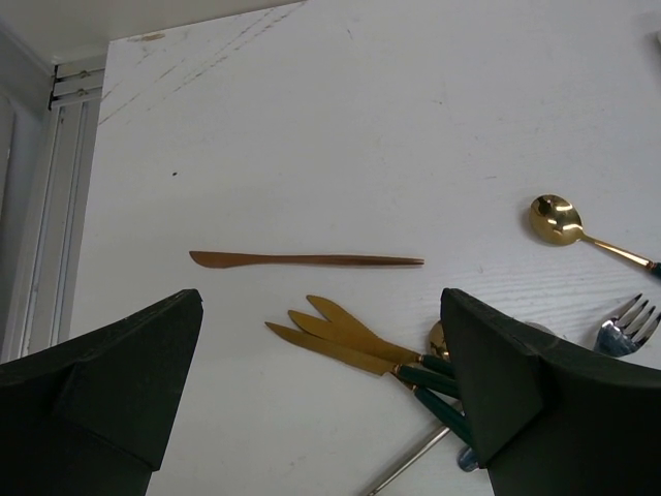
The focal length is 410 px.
### How far into the scene is the spot at 445,444, counting from the camera?
around 29.1 cm

### Depth reading at the spot at 417,248?
around 34.7 cm

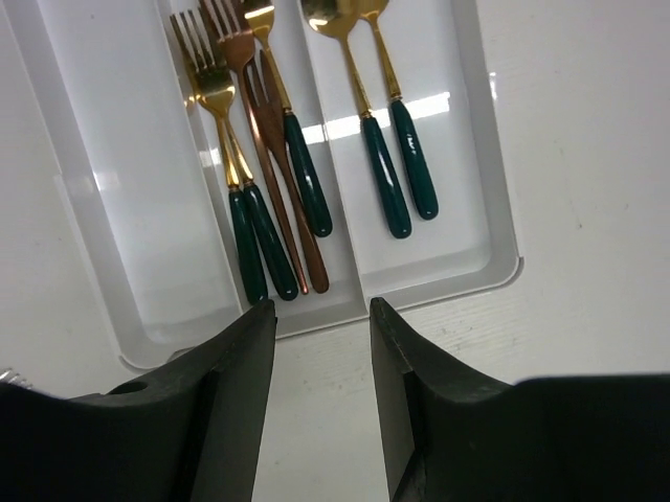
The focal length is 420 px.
### How far into the scene is the spot at 398,208, counting from the camera?
around 27.8 cm

### Depth reading at the spot at 266,451?
around 32.3 cm

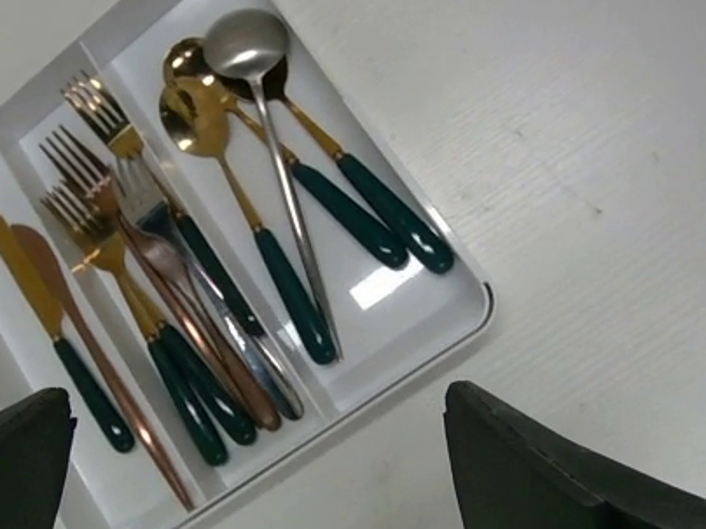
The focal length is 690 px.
### How far into the scene is the spot at 617,206, counting from the camera?
around 36.7 cm

### Depth reading at the spot at 76,28?
around 42.9 cm

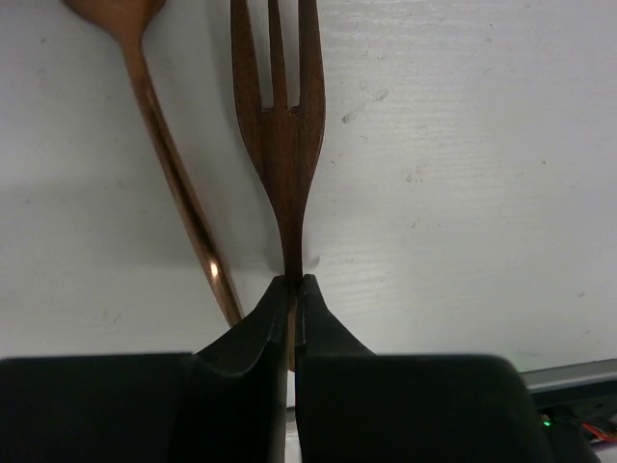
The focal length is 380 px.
### How far into the scene is the spot at 193,346, counting from the camera?
around 16.8 cm

### Depth reading at the spot at 362,261?
around 15.2 cm

